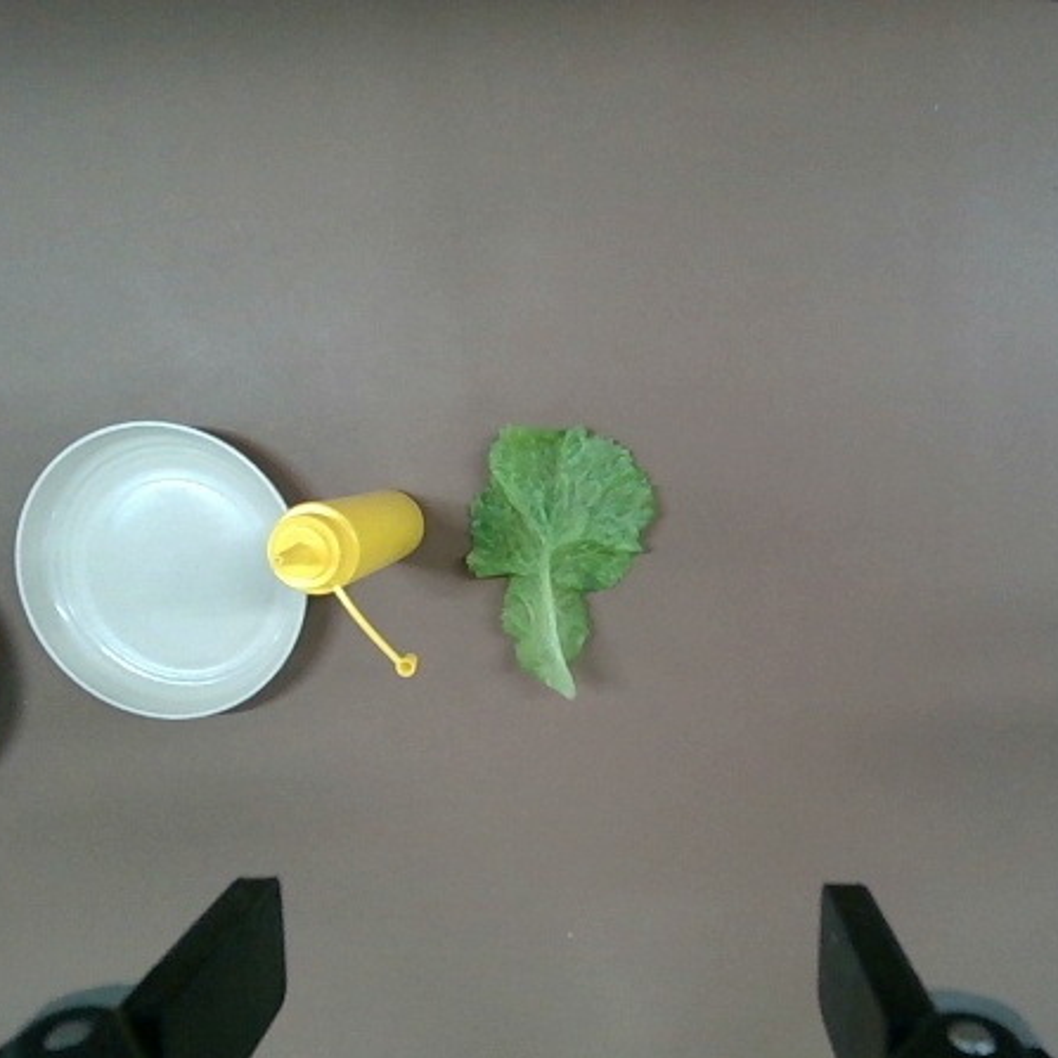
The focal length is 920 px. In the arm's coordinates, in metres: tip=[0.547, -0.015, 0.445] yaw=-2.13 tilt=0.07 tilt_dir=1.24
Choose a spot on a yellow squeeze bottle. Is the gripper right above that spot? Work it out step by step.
Yellow squeeze bottle: pixel (334, 543)
Where the gripper would land: (644, 573)
Offset right in the image ≈ -0.149 m
Offset up in the image ≈ 0.036 m
Image right, in the arm's axes = (cos(yaw), sin(yaw)) = (cos(-2.13), sin(-2.13)) = (-0.531, -0.848)
Image up, in the arm's axes = (-sin(yaw), cos(yaw)) = (0.848, -0.531)
Move = offset right * image right + offset up * image up = -0.149 * (-0.531, -0.848) + 0.036 * (0.848, -0.531) = (0.110, 0.107) m
New position = tip + move = (0.547, -0.015) + (0.110, 0.107) = (0.657, 0.092) m
Length of the move = sqrt(0.110^2 + 0.107^2) = 0.153 m
Lined up (within 0.02 m)? 0.153 >= 0.02, so no
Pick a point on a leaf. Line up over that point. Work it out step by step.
Leaf: pixel (564, 507)
Where the gripper would land: (644, 573)
Offset right in the image ≈ -0.048 m
Offset up in the image ≈ 0.045 m
Image right, in the arm's axes = (cos(yaw), sin(yaw)) = (cos(-2.13), sin(-2.13)) = (-0.531, -0.848)
Image up, in the arm's axes = (-sin(yaw), cos(yaw)) = (0.848, -0.531)
Move = offset right * image right + offset up * image up = -0.048 * (-0.531, -0.848) + 0.045 * (0.848, -0.531) = (0.064, 0.017) m
New position = tip + move = (0.547, -0.015) + (0.064, 0.017) = (0.611, 0.002) m
Length of the move = sqrt(0.064^2 + 0.017^2) = 0.066 m
Lined up before moving (within 0.02 m)? 0.066 >= 0.02, so no
